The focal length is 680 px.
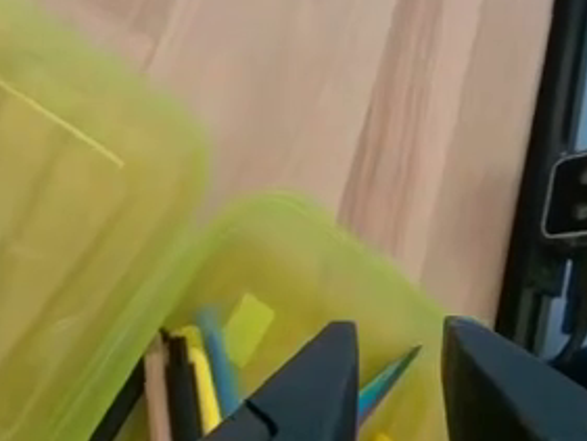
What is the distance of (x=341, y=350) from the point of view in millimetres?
90

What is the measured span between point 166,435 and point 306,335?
70 mm

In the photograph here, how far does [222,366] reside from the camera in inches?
10.04

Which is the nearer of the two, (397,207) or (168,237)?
(168,237)

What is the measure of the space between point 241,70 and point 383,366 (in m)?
0.140

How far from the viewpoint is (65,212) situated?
244mm

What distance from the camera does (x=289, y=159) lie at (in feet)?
0.948

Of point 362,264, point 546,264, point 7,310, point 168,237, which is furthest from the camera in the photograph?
point 546,264

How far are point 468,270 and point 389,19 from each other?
0.417ft

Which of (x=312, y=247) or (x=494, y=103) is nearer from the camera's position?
(x=312, y=247)

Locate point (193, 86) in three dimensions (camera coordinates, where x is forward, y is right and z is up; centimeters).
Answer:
(27.5, -4.0, 5.4)

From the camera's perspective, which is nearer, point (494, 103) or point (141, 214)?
point (141, 214)

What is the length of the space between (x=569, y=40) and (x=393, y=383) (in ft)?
0.740

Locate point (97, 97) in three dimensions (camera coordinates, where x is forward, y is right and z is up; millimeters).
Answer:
(257, -74, 46)

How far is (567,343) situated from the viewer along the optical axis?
0.312 meters

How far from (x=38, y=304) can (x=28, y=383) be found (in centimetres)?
2.7

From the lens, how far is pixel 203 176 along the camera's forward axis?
0.270 m

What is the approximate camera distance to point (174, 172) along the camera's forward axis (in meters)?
0.265

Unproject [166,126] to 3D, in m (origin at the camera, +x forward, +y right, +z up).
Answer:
(0.267, -0.050, 0.037)

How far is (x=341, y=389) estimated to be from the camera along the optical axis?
0.257ft

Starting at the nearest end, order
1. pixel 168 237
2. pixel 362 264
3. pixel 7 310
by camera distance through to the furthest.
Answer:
pixel 7 310
pixel 168 237
pixel 362 264

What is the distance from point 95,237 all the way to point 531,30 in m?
0.265

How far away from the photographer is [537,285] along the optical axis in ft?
1.082
